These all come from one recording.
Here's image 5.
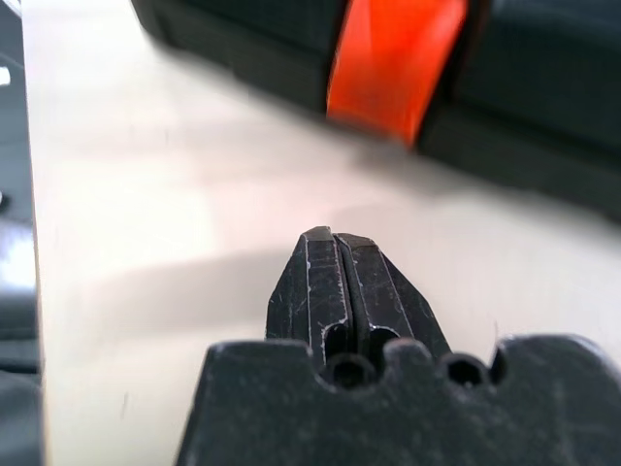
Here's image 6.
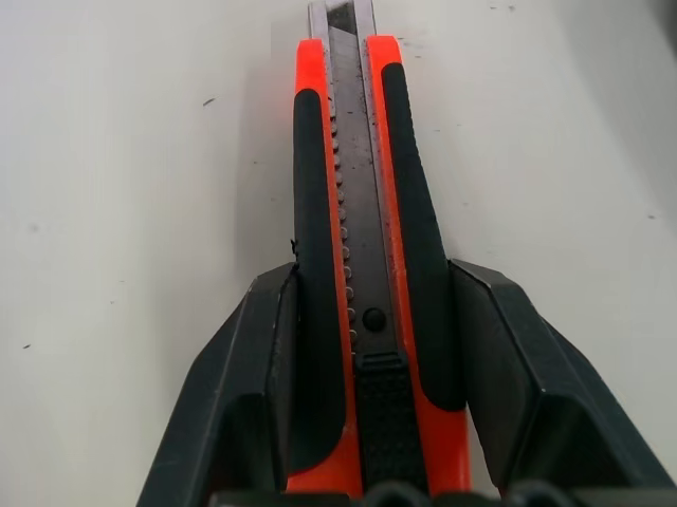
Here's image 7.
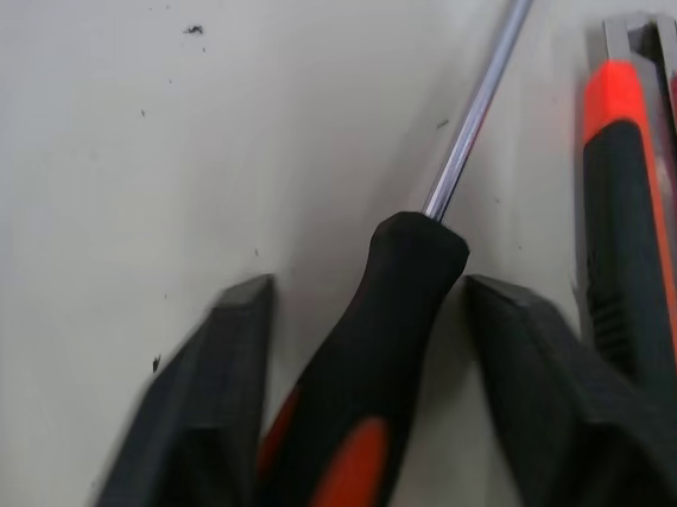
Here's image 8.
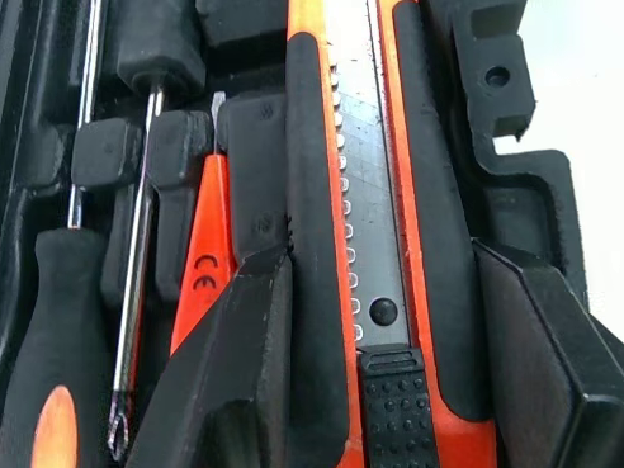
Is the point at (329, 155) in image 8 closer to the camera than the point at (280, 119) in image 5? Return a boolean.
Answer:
True
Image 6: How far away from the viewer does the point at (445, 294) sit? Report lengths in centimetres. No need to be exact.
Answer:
9cm.
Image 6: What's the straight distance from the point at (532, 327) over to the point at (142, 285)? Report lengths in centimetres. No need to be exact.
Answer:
8cm.
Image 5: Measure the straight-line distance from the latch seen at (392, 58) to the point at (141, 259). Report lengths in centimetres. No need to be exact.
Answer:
9cm.
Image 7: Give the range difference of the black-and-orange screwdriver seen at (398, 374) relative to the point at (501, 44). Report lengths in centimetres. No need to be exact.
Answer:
-3cm.
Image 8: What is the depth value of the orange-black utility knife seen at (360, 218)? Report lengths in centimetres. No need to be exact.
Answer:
10cm.
